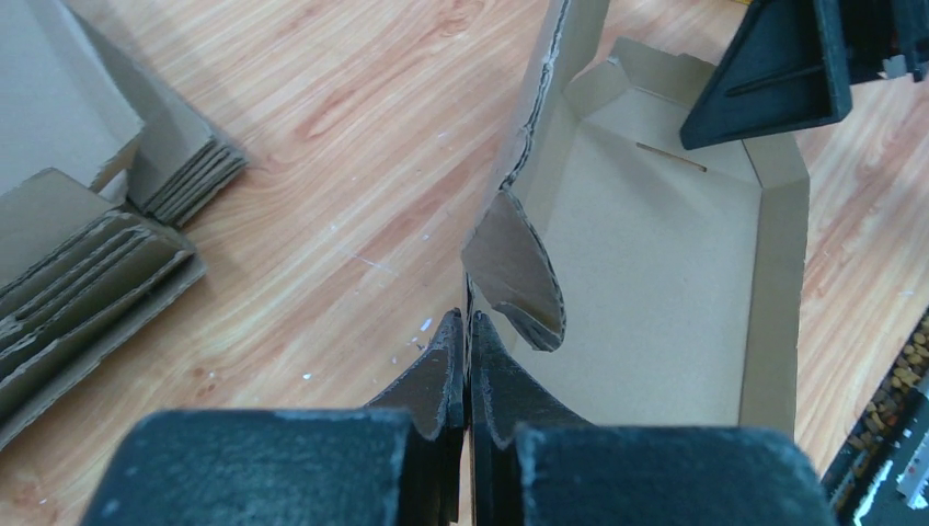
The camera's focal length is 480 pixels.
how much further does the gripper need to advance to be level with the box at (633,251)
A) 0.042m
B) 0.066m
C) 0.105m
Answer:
C
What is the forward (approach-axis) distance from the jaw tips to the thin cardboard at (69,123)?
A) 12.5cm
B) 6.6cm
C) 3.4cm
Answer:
A
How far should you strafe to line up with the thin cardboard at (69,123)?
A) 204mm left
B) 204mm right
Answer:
A
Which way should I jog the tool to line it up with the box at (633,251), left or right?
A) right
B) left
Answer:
A
